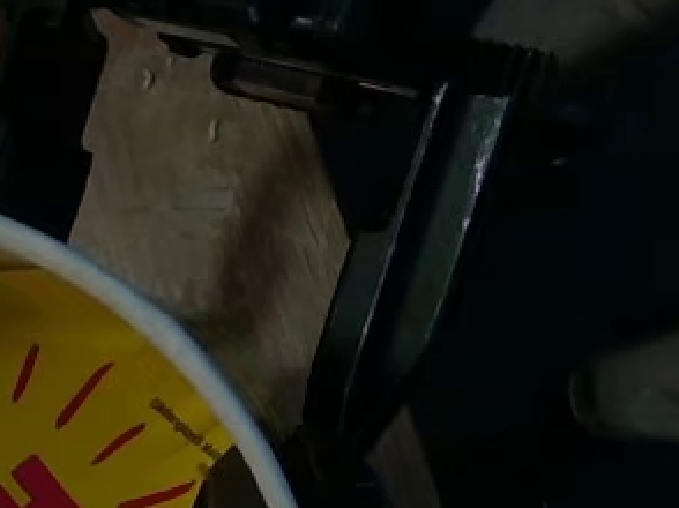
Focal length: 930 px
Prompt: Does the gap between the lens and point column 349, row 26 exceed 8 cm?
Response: Yes.

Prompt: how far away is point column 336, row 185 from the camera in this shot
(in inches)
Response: Approximately 11 in.

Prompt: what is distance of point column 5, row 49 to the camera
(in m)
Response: Approximately 0.17 m.

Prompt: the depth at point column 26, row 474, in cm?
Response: Approximately 11 cm.

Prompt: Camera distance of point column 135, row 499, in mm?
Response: Approximately 113 mm.

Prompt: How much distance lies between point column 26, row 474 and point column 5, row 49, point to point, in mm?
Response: Approximately 94 mm.

